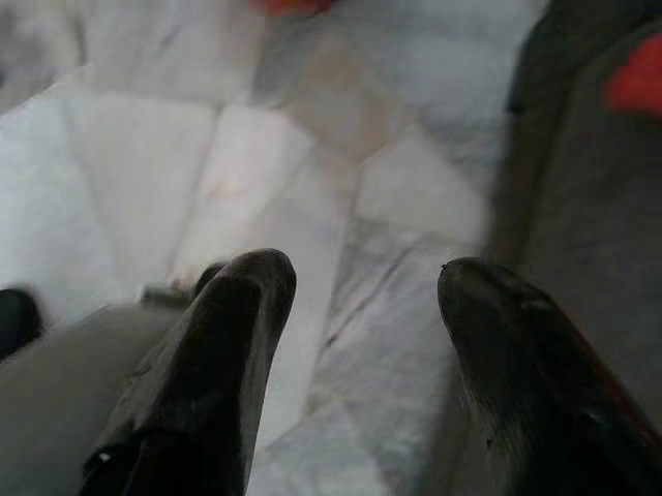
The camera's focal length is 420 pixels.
true distance the spot at pixel 300,99 to the spot at pixel 522,348 (centimeters) = 62.4
the spot at pixel 169,21 range from camera (centimeters) = 61.3
more remote of the spot at pixel 297,143 and the spot at pixel 522,348 = spot at pixel 297,143
depth reading for the spot at pixel 300,99 (centimeters) = 63.7
measured depth of the spot at pixel 407,316 (centimeters) = 66.8
